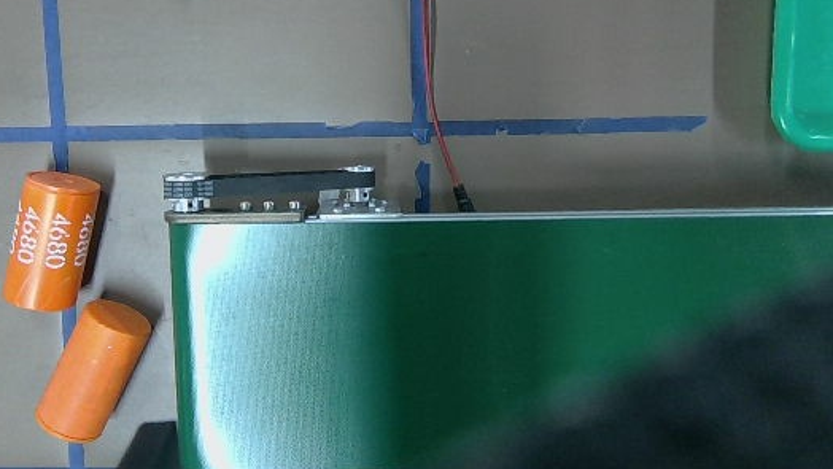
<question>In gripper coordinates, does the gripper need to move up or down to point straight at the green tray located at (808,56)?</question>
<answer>Up</answer>
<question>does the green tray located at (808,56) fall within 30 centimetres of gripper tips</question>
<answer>No</answer>
